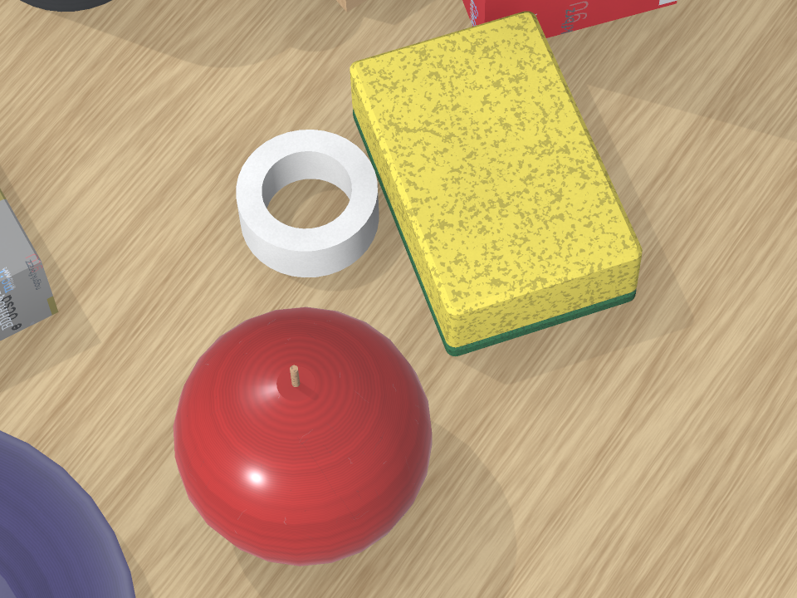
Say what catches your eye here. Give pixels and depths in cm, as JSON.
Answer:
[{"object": "sponge", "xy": [494, 183], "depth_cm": 76.3}]

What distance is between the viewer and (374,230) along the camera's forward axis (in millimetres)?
789

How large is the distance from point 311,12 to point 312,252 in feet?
0.383

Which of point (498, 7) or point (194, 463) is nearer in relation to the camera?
point (194, 463)

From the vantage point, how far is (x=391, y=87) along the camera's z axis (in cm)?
78.3

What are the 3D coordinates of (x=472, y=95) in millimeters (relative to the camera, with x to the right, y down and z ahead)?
(26, -72, 780)

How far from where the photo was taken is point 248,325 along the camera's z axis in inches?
27.68

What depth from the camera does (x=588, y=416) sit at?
75.8cm

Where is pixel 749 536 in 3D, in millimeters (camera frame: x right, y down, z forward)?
(117, 79, 736)

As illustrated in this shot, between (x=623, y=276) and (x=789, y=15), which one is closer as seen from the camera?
(x=623, y=276)

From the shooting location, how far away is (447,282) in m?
0.745

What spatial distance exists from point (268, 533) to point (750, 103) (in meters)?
0.260

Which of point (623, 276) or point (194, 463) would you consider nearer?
point (194, 463)

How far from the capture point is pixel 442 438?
755mm

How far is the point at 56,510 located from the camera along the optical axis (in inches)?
28.71

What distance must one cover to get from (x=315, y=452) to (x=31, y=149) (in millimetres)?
204

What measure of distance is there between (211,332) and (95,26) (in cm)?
14.1

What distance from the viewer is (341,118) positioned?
0.817 meters
